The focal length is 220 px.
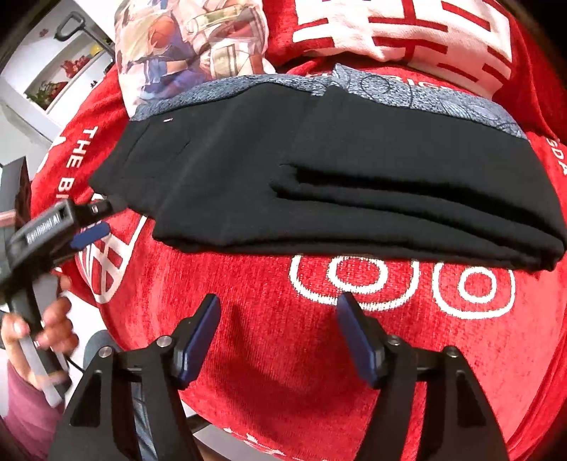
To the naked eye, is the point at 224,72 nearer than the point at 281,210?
No

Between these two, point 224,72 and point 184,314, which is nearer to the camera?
point 184,314

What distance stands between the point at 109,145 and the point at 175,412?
1.833 ft

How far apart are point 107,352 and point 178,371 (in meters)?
0.034

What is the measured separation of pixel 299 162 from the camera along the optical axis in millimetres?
107

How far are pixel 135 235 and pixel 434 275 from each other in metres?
0.276

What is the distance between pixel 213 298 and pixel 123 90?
0.495m

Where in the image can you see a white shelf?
(52,71)

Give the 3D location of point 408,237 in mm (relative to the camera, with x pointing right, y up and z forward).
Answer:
(72, 2, 105)

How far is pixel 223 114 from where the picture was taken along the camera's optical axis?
0.676 ft

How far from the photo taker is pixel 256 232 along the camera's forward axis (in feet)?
0.431

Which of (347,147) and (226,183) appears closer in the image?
(347,147)

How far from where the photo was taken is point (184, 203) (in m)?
0.156

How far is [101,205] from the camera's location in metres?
0.143

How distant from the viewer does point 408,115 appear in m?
0.116

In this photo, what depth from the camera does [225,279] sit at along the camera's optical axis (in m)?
0.151

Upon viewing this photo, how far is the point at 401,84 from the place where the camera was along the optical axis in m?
0.122

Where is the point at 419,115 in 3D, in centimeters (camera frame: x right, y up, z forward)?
(10.4, 9.3, 11.5)
